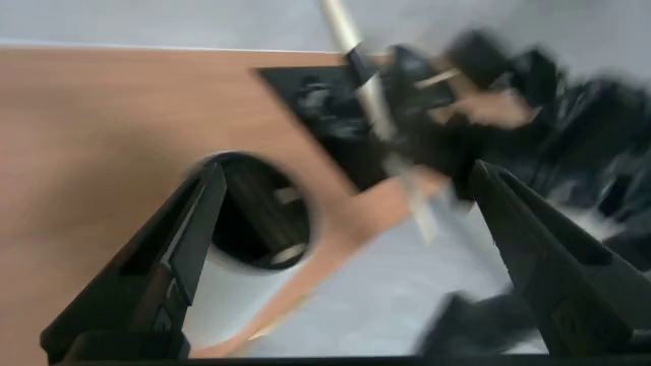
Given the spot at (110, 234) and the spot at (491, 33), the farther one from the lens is the spot at (491, 33).
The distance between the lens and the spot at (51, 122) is 464 mm.
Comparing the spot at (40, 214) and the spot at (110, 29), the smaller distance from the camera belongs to the spot at (40, 214).
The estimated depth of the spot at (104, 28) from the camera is 609 mm.
